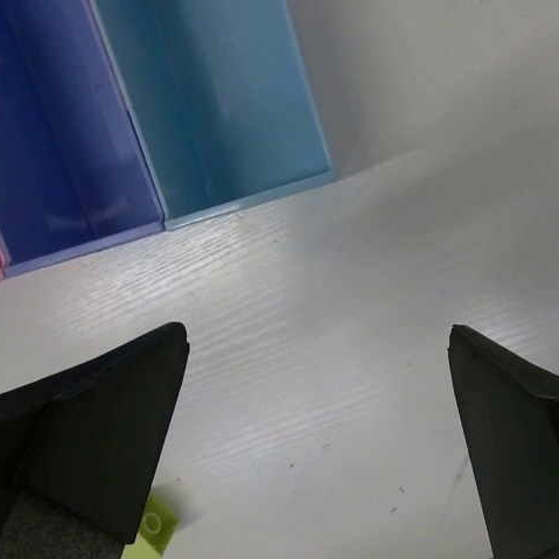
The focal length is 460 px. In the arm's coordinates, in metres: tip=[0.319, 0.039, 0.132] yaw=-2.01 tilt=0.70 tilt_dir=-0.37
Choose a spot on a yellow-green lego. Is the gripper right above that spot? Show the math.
Yellow-green lego: at (154, 529)
Going straight down, the gripper lands at: (337, 275)
Error right in the image ~ -0.113 m
Error up in the image ~ -0.159 m
Image right, in the arm's axes = (cos(yaw), sin(yaw)) = (cos(-2.01), sin(-2.01)) = (-0.425, -0.905)
Image up, in the arm's axes = (-sin(yaw), cos(yaw)) = (0.905, -0.425)
Move = error right * image right + error up * image up = -0.113 * (-0.425, -0.905) + (-0.159) * (0.905, -0.425) = (-0.096, 0.170) m
Goal = tip + move = (0.319, 0.039) + (-0.096, 0.170) = (0.223, 0.209) m
Length of the move = sqrt((-0.096)**2 + 0.170**2) = 0.195 m
Lined up (within 0.02 m)? 0.195 >= 0.02, so no
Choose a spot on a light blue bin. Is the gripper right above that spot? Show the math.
Light blue bin: at (224, 105)
Going straight down, the gripper lands at: (337, 275)
Error right in the image ~ -0.062 m
Error up in the image ~ 0.094 m
Image right, in the arm's axes = (cos(yaw), sin(yaw)) = (cos(-2.01), sin(-2.01)) = (-0.425, -0.905)
Image up, in the arm's axes = (-sin(yaw), cos(yaw)) = (0.905, -0.425)
Move = error right * image right + error up * image up = -0.062 * (-0.425, -0.905) + 0.094 * (0.905, -0.425) = (0.111, 0.016) m
Goal = tip + move = (0.319, 0.039) + (0.111, 0.016) = (0.430, 0.055) m
Length of the move = sqrt(0.111**2 + 0.016**2) = 0.112 m
Lined up (within 0.02 m)? 0.112 >= 0.02, so no
